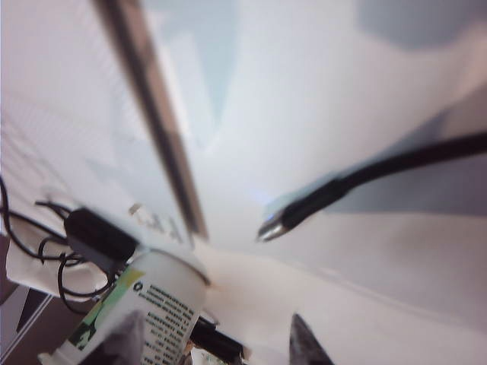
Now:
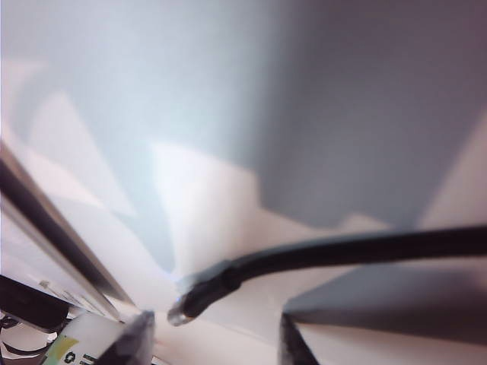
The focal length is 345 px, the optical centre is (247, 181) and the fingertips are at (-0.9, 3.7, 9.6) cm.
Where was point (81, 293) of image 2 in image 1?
[171, 214]
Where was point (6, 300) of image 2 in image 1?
[81, 232]
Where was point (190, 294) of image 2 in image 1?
[289, 208]
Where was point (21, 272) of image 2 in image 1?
[118, 195]
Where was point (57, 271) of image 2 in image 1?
[160, 187]
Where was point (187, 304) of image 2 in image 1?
[285, 216]
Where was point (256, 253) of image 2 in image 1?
[365, 161]
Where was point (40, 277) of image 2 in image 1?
[135, 198]
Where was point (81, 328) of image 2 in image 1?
[147, 263]
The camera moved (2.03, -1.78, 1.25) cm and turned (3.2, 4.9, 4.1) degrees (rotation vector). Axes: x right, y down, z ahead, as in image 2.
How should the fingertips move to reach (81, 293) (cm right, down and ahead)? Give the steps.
Match in image 1: (171, 214)
Lens distortion: small
Without the rotation = (171, 214) rotated by (-3.2, -4.9, -4.1) degrees = (142, 241)
Disparity in x = 142 - 81 = 61 px
Pixels from centre = 142 - 247 = -105 px
Depth = (focal length * move right - pixels from centre * move ahead) / disparity = (345 * 2.03 - (-105) * 1.25) / 61 = (700.35 - (-131.25)) / 61 = 831.6 / 61 = 13.6 cm
Right of the camera = (x - centre x) * depth / focal length = (81 - 247) * 13.6 / 345 = -6.5 cm
Down from the camera = (y - centre y) * depth / focal length = (293 - 181) * 13.6 / 345 = 4.4 cm
From the fingertips = (right, down, depth) - fingertips = (-6.5, 4.4, 13.6) - (-0.9, 3.7, 9.6) = (-5.6, 0.7, 4.0) cm
Would closing now pinch that exact spot? no
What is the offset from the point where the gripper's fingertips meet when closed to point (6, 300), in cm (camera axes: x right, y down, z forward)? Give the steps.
Match in image 1: (81, 232)
Lens distortion: small
Without the rotation = (81, 232) rotated by (-3.2, -4.9, -4.1) degrees = (46, 268)
Disparity in x = 46 - 6 = 40 px
Pixels from centre = 46 - 247 = -201 px
Depth = (focal length * move right - pixels from centre * move ahead) / disparity = (345 * 2.03 - (-201) * 1.25) / 40 = (700.35 - (-251.25)) / 40 = 951.6 / 40 = 23.8 cm
Right of the camera = (x - centre x) * depth / focal length = (6 - 247) * 23.8 / 345 = -16.6 cm
Down from the camera = (y - centre y) * depth / focal length = (300 - 181) * 23.8 / 345 = 8.2 cm
From the fingertips = (right, down, depth) - fingertips = (-16.6, 8.2, 23.8) - (-0.9, 3.7, 9.6) = (-15.7, 4.5, 14.2) cm
Would closing now pinch that exact spot? no
